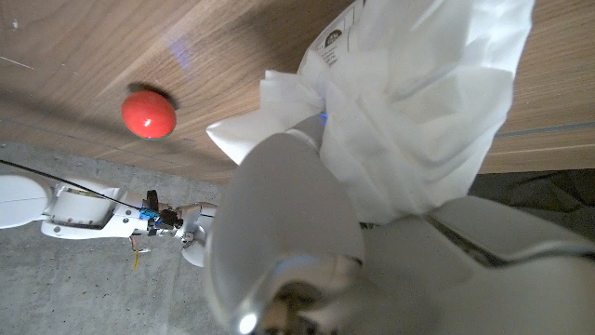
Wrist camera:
| the spot at (128, 285) to the spot at (145, 174) dist (mm) | 370 |
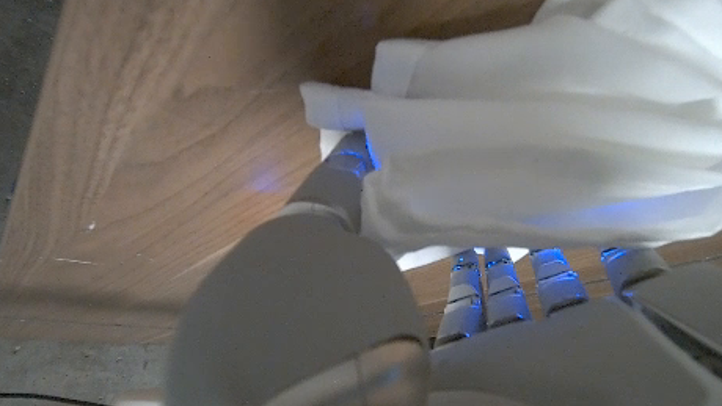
| the spot at (462, 11) to the spot at (299, 96) dist (mm) | 65 |
